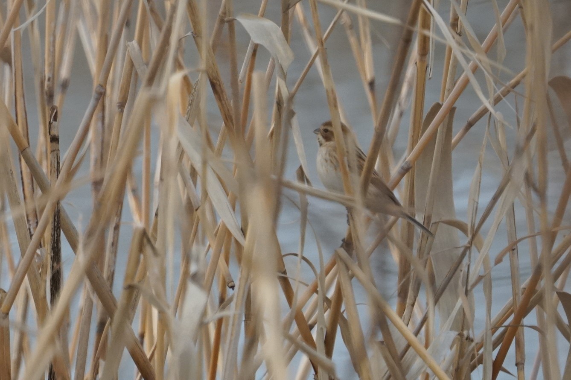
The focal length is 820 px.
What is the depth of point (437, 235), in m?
0.833
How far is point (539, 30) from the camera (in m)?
0.616
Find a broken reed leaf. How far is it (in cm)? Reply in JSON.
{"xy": [211, 179], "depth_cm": 69.0}
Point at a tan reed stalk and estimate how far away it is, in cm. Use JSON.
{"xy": [412, 141], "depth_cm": 87.6}
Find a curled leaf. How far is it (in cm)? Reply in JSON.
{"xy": [268, 37], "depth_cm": 66.8}
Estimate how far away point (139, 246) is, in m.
0.671
